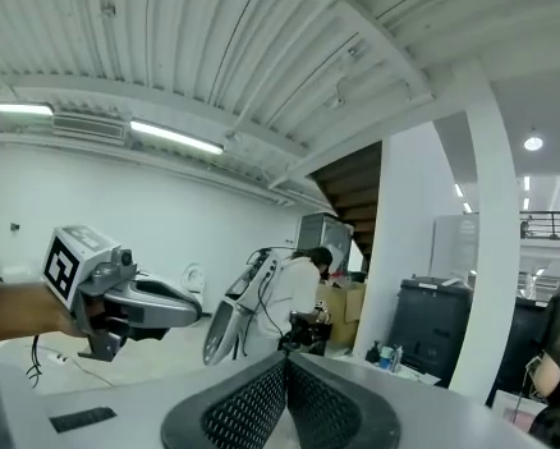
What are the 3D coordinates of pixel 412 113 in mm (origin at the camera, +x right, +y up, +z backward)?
(1073, 965, -1333)

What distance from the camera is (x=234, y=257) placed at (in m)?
3.487

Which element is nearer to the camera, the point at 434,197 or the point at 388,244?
the point at 388,244

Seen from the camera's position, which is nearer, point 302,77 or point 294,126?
point 302,77

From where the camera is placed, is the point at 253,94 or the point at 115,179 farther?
the point at 115,179

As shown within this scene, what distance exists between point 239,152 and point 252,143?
35.1 cm

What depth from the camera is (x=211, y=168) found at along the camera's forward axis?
344.6 cm

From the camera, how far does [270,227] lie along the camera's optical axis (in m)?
3.912

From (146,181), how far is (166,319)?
3579 millimetres

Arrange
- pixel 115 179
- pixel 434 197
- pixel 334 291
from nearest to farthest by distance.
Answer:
pixel 334 291 < pixel 434 197 < pixel 115 179

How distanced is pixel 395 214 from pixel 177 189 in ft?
10.722

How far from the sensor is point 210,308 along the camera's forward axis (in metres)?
3.133

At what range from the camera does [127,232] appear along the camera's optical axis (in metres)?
2.678

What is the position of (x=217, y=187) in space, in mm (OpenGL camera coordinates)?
(-1140, 700, -3508)

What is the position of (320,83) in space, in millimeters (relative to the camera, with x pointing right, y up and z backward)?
(356, 1318, -1614)

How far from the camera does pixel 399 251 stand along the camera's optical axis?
1612 millimetres

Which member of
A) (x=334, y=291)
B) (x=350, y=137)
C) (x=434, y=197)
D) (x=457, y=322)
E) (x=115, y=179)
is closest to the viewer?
(x=457, y=322)

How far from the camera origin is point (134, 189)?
2814mm

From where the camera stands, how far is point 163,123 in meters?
2.384

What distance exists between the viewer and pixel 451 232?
1.843 metres

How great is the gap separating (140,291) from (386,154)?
6.771 feet

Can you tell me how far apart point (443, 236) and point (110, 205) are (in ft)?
15.759

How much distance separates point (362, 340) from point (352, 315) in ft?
0.800
